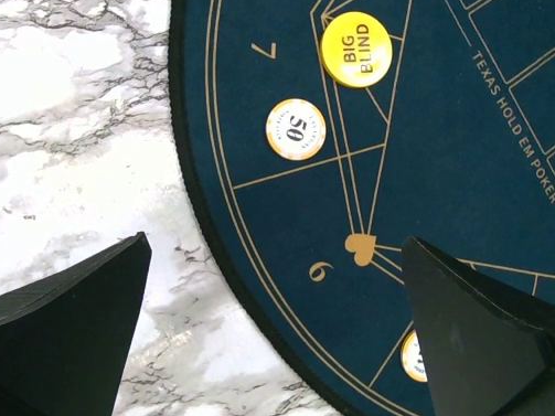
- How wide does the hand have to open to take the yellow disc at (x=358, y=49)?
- 50 millimetres
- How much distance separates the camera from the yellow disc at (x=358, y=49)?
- 291 millimetres
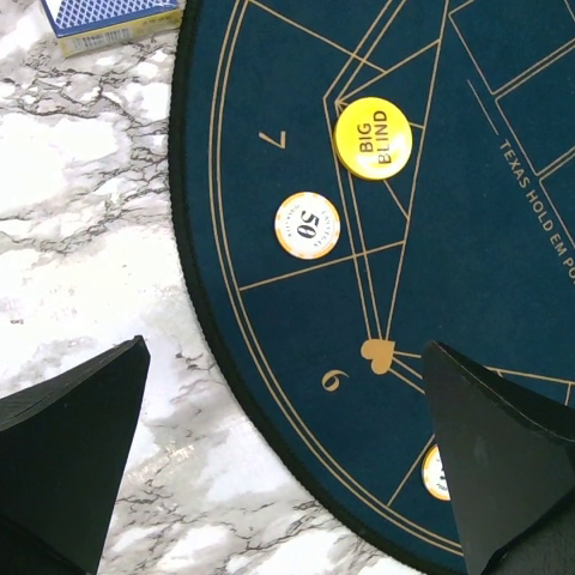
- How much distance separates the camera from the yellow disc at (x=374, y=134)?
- 289 millimetres
